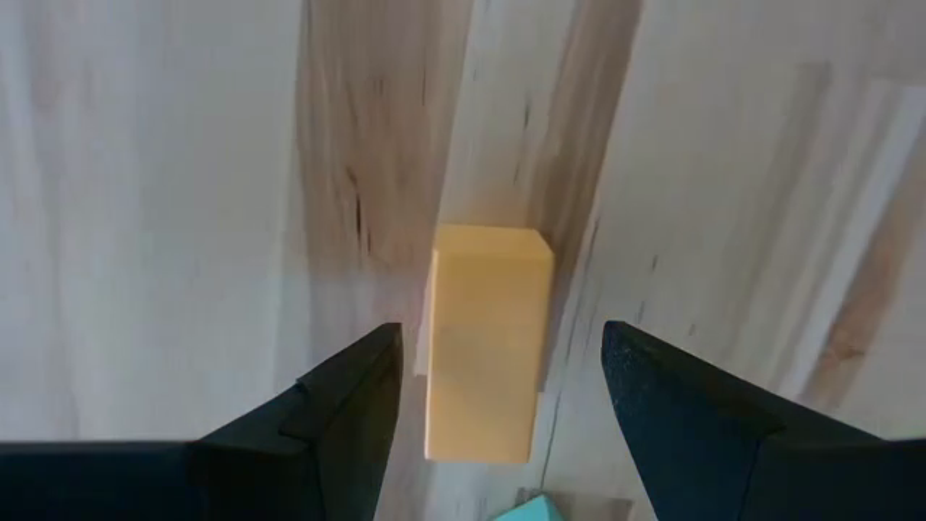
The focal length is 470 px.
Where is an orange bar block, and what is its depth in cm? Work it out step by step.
Location: (494, 261)
Opposite edges: (430, 341), (541, 348)
Span in the image = sqrt((541 - 430)^2 + (348 - 341)^2) = 111 px
Physical span ≈ 2.8 cm
Depth = focal length * physical span / span in the image = 470 * 2.8 / 111 = 11.9 cm
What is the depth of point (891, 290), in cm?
14.7
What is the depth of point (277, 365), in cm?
14.8
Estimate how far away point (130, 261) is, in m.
0.137
